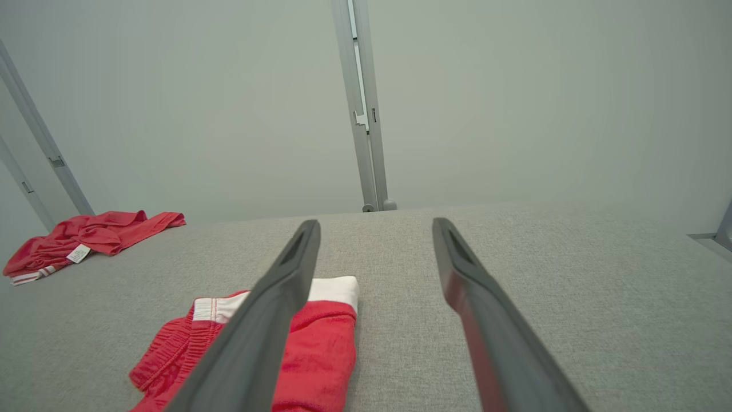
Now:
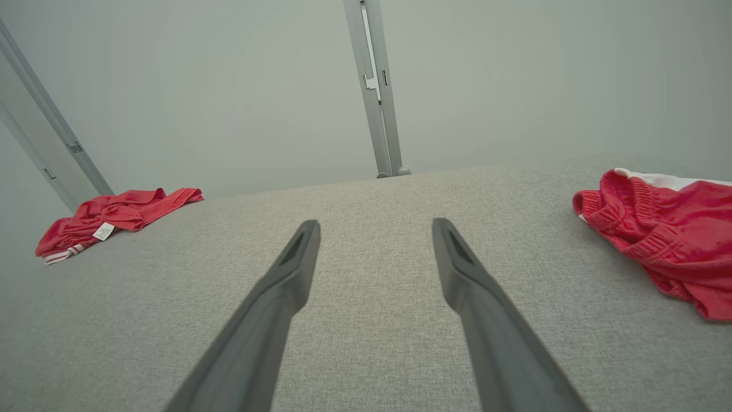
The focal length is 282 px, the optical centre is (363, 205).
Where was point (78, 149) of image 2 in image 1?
[60, 163]
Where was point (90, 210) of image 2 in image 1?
[67, 231]
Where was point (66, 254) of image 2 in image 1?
[36, 275]
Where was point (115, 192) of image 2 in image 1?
[95, 212]
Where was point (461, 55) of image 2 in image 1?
[446, 99]
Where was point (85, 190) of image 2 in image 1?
[64, 207]
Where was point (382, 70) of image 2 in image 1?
[371, 107]
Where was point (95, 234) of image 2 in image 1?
[69, 256]
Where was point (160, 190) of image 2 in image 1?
[141, 212]
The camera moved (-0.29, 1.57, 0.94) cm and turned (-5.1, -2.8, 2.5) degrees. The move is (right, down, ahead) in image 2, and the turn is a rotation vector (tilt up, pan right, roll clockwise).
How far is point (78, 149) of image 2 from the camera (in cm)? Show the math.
In image 1: (60, 163)
Lens distortion: too large to triangulate
Depth by eye: about 90.0 cm
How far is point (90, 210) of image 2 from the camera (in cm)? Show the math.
In image 1: (67, 231)
Lens distortion: too large to triangulate
Depth by eye: about 51.2 cm
